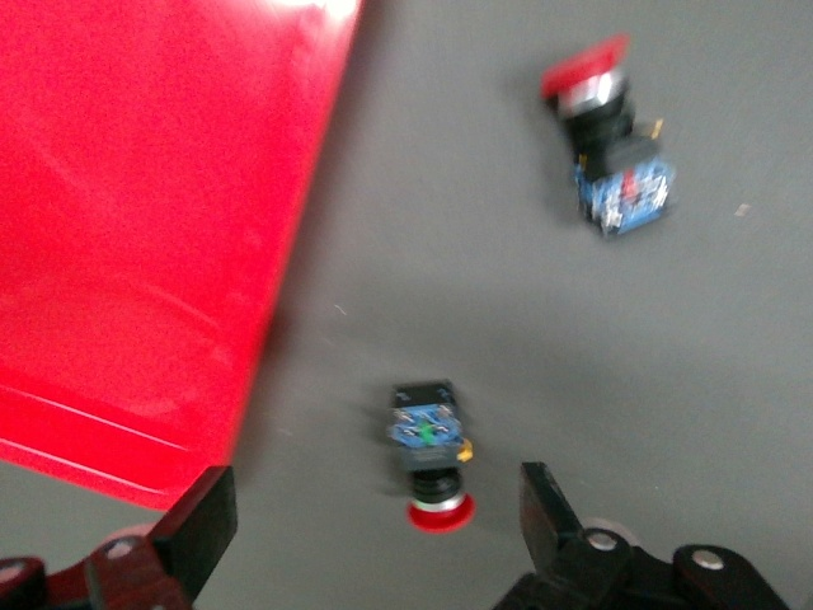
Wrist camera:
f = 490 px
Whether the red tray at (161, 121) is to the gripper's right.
no
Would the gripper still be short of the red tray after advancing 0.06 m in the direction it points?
yes
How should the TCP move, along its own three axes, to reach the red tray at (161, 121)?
left by 0.111 m, up by 0.148 m and forward by 0.088 m
